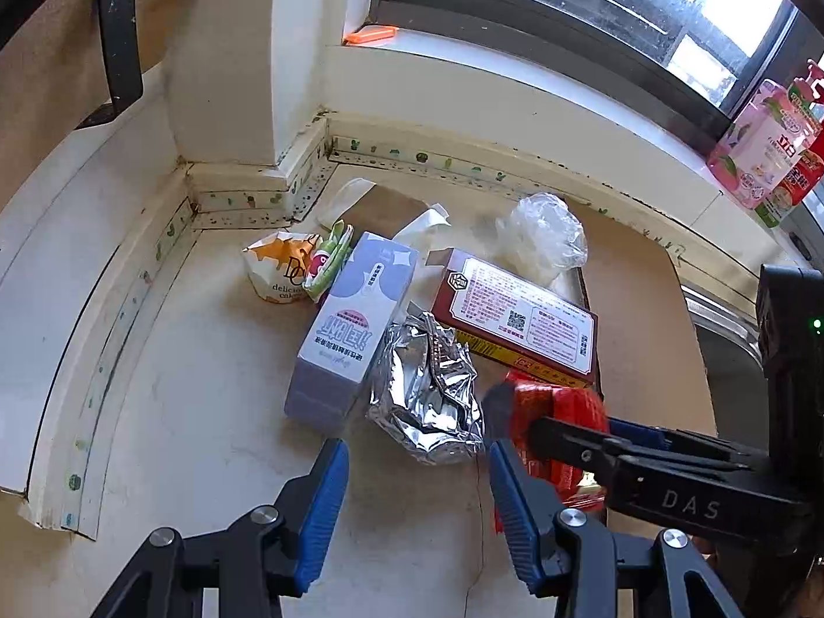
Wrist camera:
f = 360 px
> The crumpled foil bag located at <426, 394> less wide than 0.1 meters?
yes
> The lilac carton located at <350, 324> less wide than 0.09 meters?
yes
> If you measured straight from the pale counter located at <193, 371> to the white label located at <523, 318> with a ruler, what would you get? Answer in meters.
0.209 meters
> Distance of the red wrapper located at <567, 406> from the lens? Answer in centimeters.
17.2 centimeters
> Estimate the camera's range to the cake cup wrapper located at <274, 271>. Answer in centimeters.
20.6 centimeters
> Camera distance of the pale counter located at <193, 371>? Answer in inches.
7.5 inches
